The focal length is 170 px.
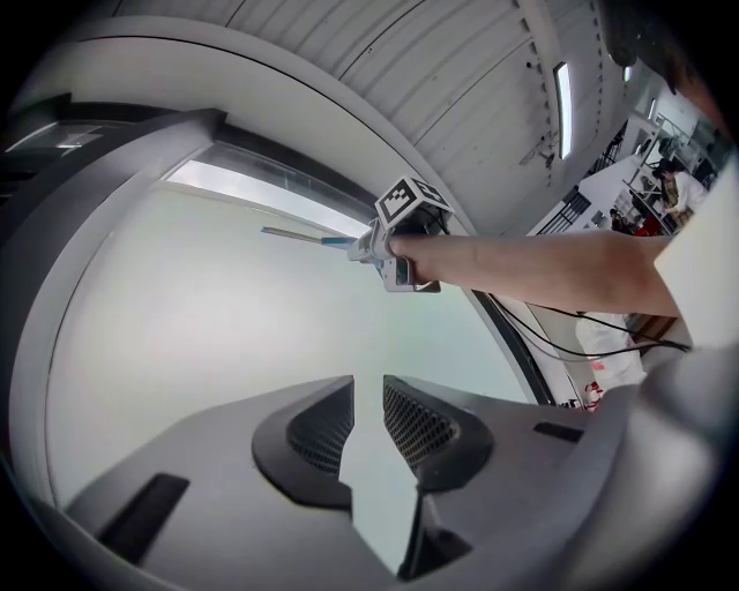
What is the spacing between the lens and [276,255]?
309mm

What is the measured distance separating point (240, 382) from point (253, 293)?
128 mm

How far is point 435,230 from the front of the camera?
267 millimetres

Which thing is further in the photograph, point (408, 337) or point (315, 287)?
point (408, 337)

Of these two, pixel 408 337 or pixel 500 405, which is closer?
pixel 500 405

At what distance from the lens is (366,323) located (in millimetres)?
347

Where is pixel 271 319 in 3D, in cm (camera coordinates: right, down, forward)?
(-13.4, 3.8, 22.9)

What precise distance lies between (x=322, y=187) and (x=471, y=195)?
179.2cm

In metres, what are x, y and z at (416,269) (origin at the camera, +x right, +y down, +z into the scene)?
(0.071, -0.033, 0.244)

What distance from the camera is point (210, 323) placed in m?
0.169

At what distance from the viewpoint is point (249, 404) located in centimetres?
6.5

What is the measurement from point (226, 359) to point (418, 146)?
5.440 feet

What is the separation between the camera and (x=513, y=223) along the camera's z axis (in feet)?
8.111

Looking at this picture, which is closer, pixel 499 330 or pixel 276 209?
pixel 276 209

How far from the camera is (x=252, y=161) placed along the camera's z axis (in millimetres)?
567

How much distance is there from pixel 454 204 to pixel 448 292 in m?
1.097

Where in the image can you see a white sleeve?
[703,237]

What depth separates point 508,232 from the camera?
2.662 metres
